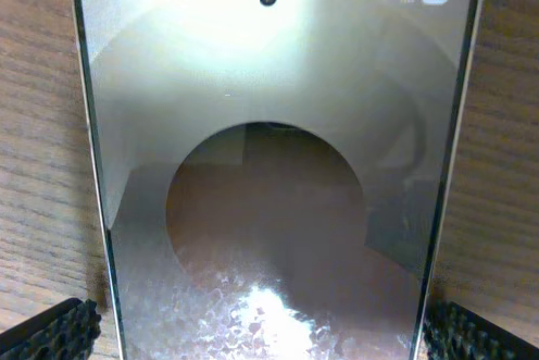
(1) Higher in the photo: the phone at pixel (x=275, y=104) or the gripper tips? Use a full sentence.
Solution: The phone at pixel (x=275, y=104) is higher in the photo.
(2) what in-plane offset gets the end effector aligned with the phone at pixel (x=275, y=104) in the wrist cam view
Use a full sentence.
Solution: Aligning the claw with the phone at pixel (x=275, y=104) in the gripper frame takes 0.4 cm to the right and 5.6 cm up.
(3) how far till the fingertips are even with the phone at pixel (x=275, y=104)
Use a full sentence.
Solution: The approach-axis offset between the TCP and the phone at pixel (x=275, y=104) is 0.8 cm.
